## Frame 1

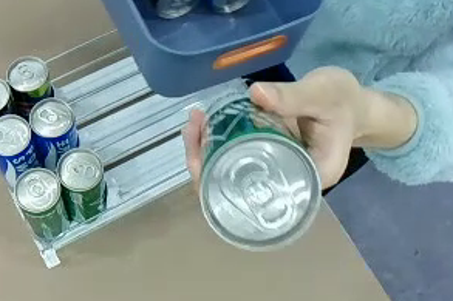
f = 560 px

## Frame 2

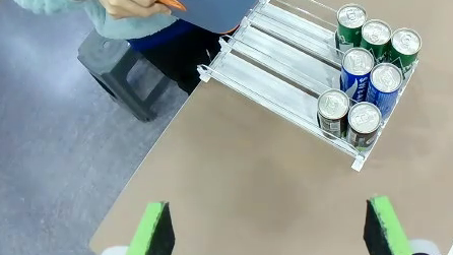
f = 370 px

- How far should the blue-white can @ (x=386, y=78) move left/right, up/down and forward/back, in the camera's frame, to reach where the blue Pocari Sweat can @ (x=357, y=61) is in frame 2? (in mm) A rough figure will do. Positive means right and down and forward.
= -43, -28, 21
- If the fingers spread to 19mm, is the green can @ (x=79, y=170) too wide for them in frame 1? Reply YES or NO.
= YES
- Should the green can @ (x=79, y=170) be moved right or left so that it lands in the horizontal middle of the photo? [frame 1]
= right
